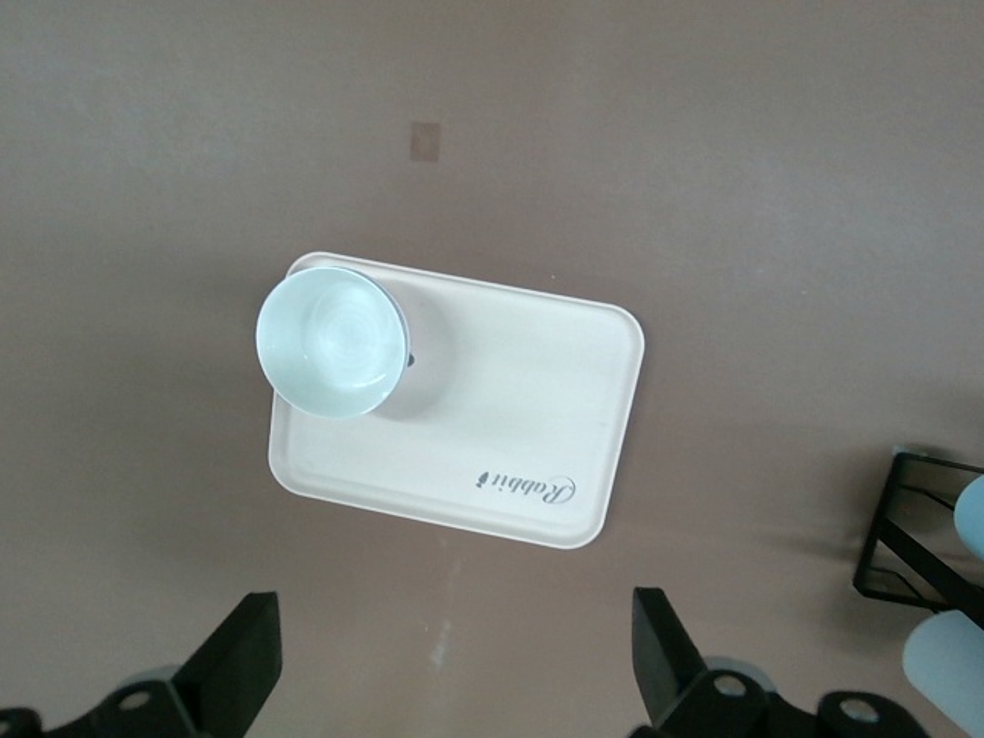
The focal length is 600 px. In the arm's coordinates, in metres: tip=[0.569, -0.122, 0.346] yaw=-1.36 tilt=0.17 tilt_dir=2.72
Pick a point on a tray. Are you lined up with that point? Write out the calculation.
Tray: at (497, 437)
Spot straight below the gripper: (526, 354)
Error right in the image ≈ -0.026 m
Error up in the image ≈ -0.075 m
Image right, in the arm's axes = (cos(yaw), sin(yaw)) = (cos(-1.36), sin(-1.36)) = (0.209, -0.978)
Image up, in the arm's axes = (-sin(yaw), cos(yaw)) = (0.978, 0.209)
Move = error right × image right + error up × image up = -0.026 × (0.209, -0.978) + (-0.075) × (0.978, 0.209) = (-0.079, 0.010) m
Target = tip + move = (0.569, -0.122) + (-0.079, 0.010) = (0.490, -0.112) m
Distance to move = √((-0.079)² + 0.010²) = 0.080 m
Lined up (within 0.02 m)? 0.080 ≥ 0.02, so no
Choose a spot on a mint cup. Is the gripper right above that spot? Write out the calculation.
Mint cup: at (332, 337)
Spot straight below the gripper: (526, 354)
Error right in the image ≈ -0.163 m
Error up in the image ≈ 0.018 m
Image right, in the arm's axes = (cos(yaw), sin(yaw)) = (cos(-1.36), sin(-1.36)) = (0.209, -0.978)
Image up, in the arm's axes = (-sin(yaw), cos(yaw)) = (0.978, 0.209)
Move = error right × image right + error up × image up = -0.163 × (0.209, -0.978) + 0.018 × (0.978, 0.209) = (-0.016, 0.163) m
Target = tip + move = (0.569, -0.122) + (-0.016, 0.163) = (0.553, 0.041) m
Distance to move = √((-0.016)² + 0.163²) = 0.164 m
Lined up (within 0.02 m)? 0.164 ≥ 0.02, so no
